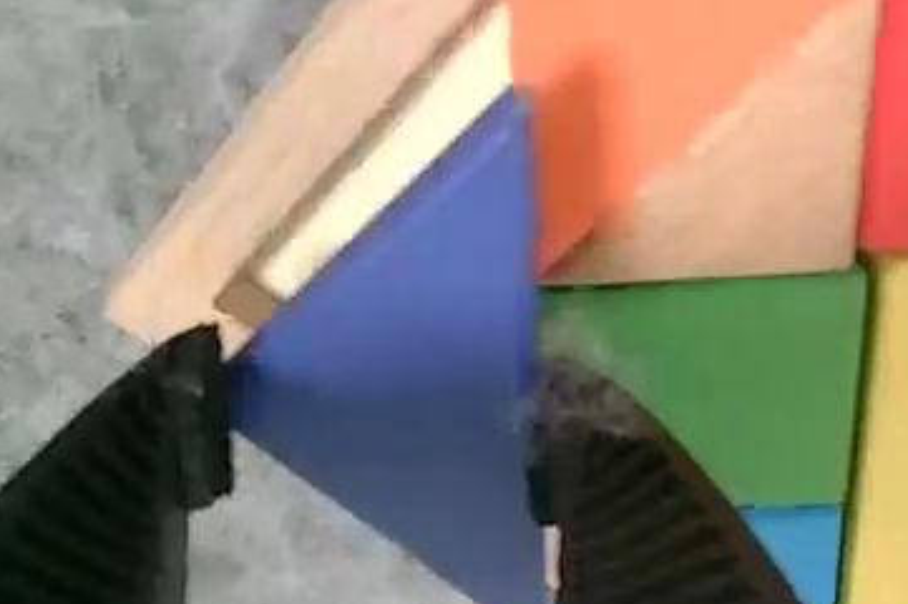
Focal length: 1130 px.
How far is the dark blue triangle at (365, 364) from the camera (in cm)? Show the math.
Real span ≈ 3.4 cm
Endpoints: (229, 369), (533, 360)
Apparent span = sqrt((533 - 229)^2 + (369 - 360)^2) = 304 px
Distance = focal length * real span / apparent span = 1130 * 3.4 / 304 = 12.6 cm
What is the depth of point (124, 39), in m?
0.126
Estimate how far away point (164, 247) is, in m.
0.128
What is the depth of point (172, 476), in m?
0.107
